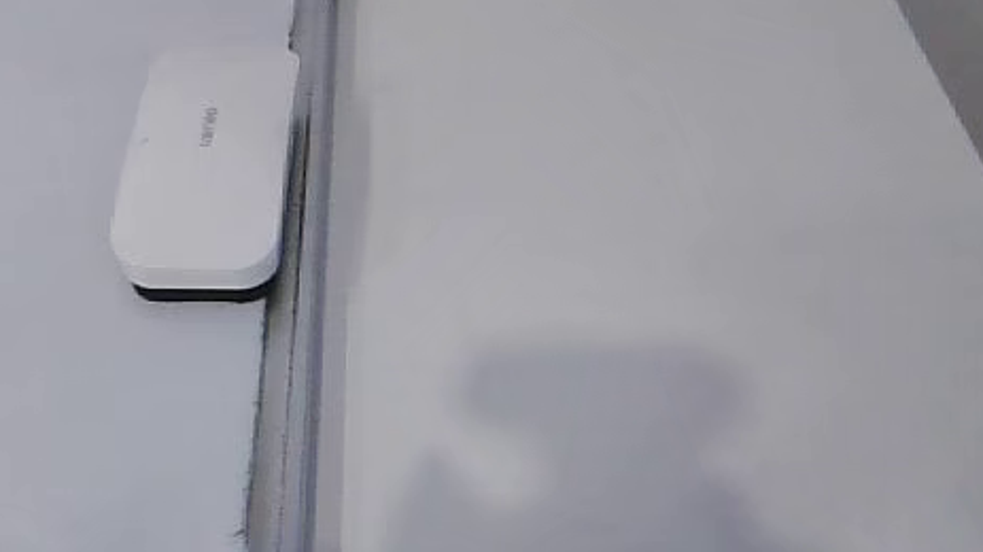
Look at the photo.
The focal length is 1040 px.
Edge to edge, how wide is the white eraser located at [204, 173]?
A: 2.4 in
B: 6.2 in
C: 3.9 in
A
